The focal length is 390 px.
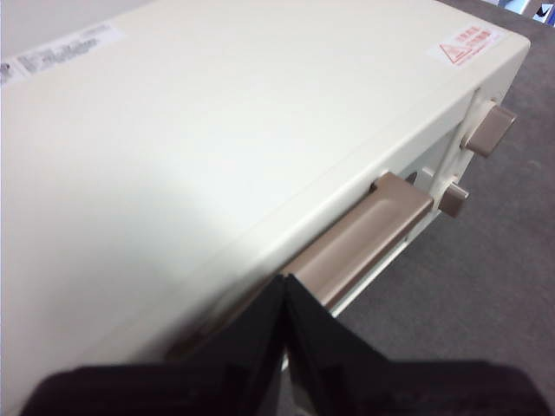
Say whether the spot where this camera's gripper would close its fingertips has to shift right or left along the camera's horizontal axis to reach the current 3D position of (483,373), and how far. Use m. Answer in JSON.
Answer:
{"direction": "right", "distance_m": 0.027}

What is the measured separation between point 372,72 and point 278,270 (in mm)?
130

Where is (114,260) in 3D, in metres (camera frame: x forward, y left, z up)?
(0.152, 0.065, -0.020)

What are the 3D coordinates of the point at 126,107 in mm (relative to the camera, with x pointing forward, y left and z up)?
(207, 82, 53)

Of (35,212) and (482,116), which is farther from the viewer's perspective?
(482,116)

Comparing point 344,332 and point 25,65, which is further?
point 25,65

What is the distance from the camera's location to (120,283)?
0.146 meters

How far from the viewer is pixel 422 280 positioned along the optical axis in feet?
1.221

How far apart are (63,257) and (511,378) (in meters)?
0.153

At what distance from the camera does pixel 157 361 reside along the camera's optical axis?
0.139 metres

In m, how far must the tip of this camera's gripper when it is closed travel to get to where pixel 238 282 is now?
0.034

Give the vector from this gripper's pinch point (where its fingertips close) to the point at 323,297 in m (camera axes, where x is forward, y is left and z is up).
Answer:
(0.034, -0.015, -0.006)

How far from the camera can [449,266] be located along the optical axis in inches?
15.02

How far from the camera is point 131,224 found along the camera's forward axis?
162 millimetres

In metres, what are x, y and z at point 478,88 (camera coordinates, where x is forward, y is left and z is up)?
(0.227, -0.111, 0.069)

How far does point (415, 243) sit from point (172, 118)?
0.285 m

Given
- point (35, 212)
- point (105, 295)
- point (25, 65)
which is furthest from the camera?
point (25, 65)

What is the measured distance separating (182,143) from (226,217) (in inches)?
2.00

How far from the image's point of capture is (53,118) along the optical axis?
0.201 meters

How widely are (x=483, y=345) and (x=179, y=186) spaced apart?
0.297 metres

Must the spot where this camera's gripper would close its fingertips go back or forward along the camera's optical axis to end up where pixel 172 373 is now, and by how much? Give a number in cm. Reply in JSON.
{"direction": "back", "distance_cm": 6.7}

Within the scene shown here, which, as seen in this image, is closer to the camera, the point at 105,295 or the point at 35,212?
the point at 105,295

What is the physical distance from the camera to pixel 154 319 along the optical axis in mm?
139

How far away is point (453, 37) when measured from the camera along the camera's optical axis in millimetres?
245

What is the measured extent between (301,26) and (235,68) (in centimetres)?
6.0

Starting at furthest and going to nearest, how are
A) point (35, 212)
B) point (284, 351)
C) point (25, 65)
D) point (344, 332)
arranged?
point (25, 65), point (35, 212), point (284, 351), point (344, 332)

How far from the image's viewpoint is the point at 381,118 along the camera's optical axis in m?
0.201
